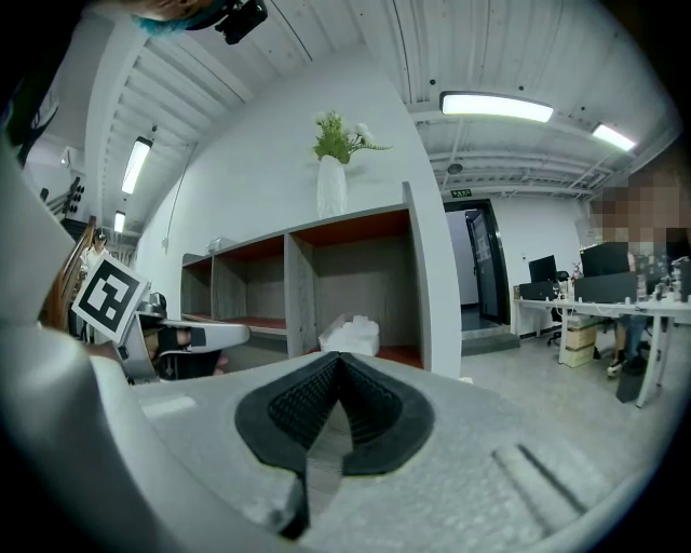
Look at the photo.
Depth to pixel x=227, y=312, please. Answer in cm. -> 44.8 centimetres.
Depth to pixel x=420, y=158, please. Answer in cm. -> 37.5 centimetres.
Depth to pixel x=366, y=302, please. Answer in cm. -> 39.1 centimetres.
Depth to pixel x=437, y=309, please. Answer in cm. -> 33.0 centimetres.
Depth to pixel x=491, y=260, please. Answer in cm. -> 239.2 centimetres.
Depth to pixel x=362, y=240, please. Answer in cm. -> 40.6 centimetres.
